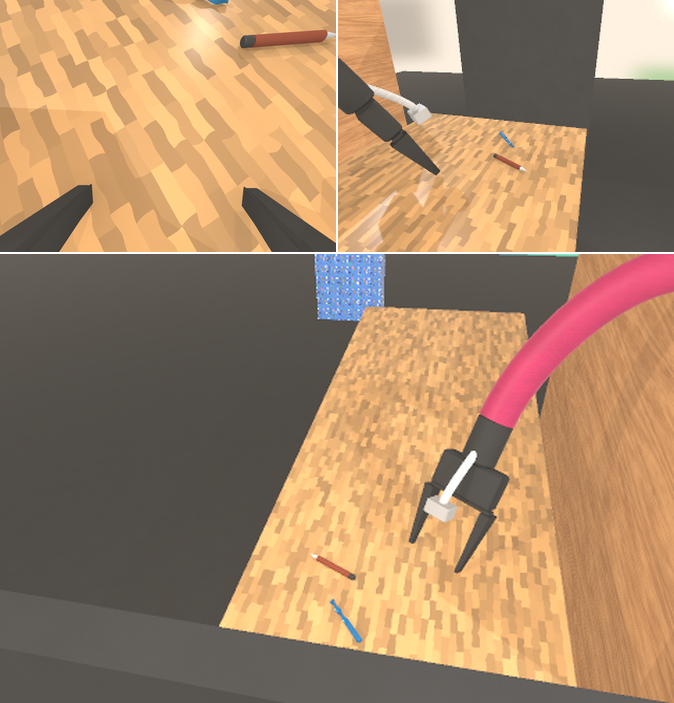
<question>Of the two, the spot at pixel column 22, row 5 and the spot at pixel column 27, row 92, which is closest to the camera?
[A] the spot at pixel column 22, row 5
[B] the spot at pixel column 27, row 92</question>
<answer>[B] the spot at pixel column 27, row 92</answer>
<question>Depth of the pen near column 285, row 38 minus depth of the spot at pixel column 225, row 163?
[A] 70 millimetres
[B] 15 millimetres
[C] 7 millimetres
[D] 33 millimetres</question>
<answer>[D] 33 millimetres</answer>
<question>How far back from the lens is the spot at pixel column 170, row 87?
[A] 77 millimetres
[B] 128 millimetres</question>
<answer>[B] 128 millimetres</answer>
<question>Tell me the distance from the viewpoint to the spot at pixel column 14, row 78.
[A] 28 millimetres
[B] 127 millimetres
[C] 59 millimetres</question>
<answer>[B] 127 millimetres</answer>
